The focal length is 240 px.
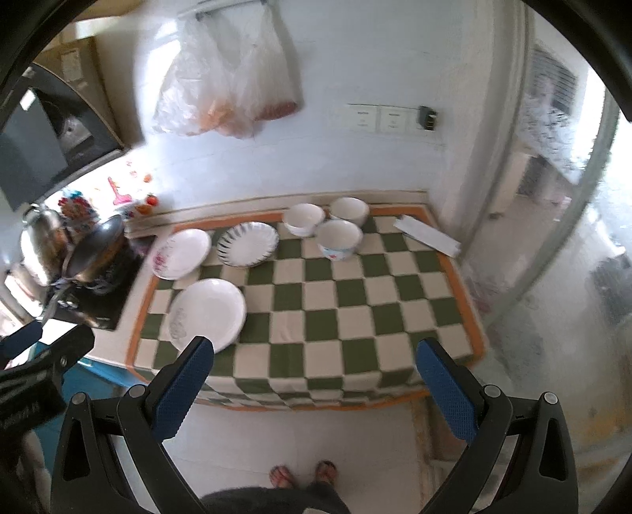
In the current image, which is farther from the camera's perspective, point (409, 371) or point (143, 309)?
point (143, 309)

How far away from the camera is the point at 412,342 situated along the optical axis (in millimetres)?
484

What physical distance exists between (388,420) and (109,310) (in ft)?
4.151

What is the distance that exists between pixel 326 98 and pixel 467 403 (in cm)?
68.2

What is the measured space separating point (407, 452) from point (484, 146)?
1284 millimetres

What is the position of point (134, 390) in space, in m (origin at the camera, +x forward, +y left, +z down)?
(0.062, 0.066, 0.044)

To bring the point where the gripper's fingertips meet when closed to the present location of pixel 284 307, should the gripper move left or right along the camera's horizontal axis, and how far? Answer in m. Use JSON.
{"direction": "left", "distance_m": 0.073}

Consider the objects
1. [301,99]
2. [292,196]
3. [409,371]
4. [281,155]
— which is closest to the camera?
[409,371]

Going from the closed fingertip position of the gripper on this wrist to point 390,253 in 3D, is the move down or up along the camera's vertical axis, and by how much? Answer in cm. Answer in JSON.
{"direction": "up", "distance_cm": 7.9}

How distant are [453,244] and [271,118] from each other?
0.602 metres

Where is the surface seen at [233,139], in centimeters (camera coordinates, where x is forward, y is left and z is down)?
(60.9, 23.7, -37.5)

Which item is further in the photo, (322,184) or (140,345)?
(322,184)

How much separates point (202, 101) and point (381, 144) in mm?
504

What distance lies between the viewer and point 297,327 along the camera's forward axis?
1.727 feet

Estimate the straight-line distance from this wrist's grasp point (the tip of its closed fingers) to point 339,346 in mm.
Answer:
388

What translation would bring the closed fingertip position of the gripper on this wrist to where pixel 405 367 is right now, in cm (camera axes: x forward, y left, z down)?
(32.1, -18.5, 16.7)

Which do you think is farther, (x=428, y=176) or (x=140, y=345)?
(x=428, y=176)

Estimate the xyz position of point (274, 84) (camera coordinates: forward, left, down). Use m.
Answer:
(0.448, 0.097, -0.435)

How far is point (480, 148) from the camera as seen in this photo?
0.477m

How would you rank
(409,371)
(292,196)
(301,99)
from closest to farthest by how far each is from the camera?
(409,371)
(301,99)
(292,196)

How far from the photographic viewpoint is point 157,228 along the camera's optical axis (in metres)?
0.806

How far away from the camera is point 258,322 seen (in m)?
0.538

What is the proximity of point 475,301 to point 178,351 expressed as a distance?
870mm

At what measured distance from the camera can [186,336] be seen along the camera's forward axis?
511 millimetres

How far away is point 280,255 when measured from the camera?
66.7cm

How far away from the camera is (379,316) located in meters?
0.531

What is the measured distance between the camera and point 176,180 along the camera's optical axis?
0.691 m
